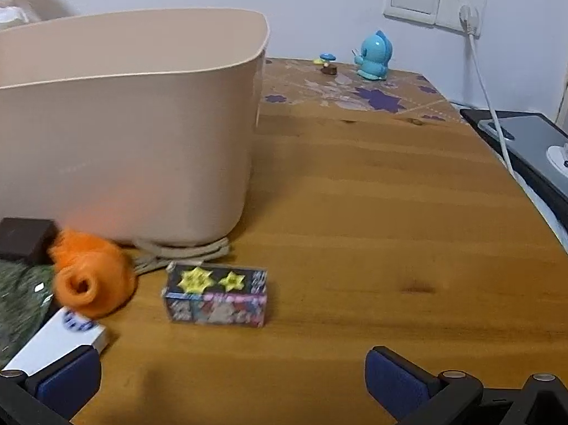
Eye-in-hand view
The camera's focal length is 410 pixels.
If I stand where the camera is, which way do I move my hand to go from the blue figurine to the grey laptop, right or left? right
If this photo were rotated 90 degrees counterclockwise, would the grey laptop be above or below the blue figurine? above
